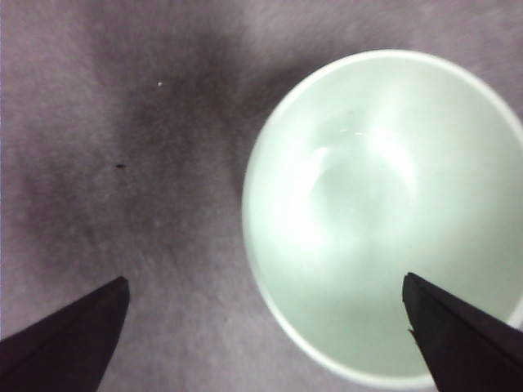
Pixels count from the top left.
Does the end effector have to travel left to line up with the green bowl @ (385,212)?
no
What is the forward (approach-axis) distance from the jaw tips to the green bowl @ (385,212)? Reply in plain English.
Looks like 8.9 centimetres.
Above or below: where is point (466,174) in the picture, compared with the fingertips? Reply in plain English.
Point (466,174) appears above the fingertips in the picture.
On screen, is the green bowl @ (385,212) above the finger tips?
Yes.
